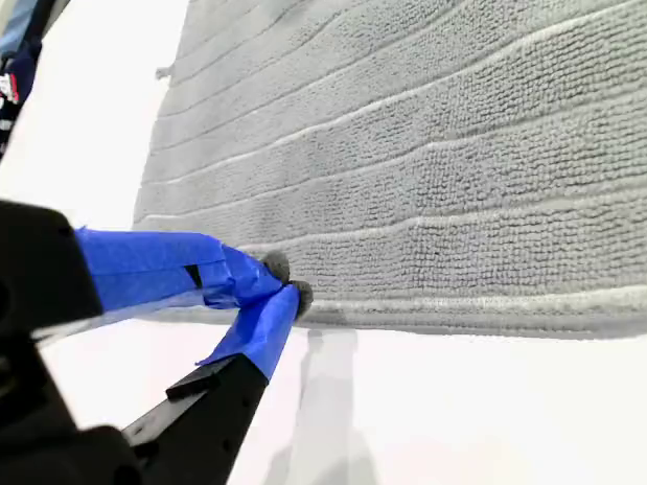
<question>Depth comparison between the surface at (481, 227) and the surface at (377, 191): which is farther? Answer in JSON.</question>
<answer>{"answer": "surface at (377, 191)"}</answer>
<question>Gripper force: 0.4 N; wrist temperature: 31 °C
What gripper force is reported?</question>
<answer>0.4 N</answer>
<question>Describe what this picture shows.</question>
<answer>A robot gripper with blue-wrapped fingers and dark tips is at the edge of a grey ribbed towel lying on a white surface.</answer>
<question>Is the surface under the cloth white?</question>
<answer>Yes, it is white.</answer>
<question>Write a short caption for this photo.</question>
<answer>A blue-wrapped gripper at the edge of a grey towel.</answer>
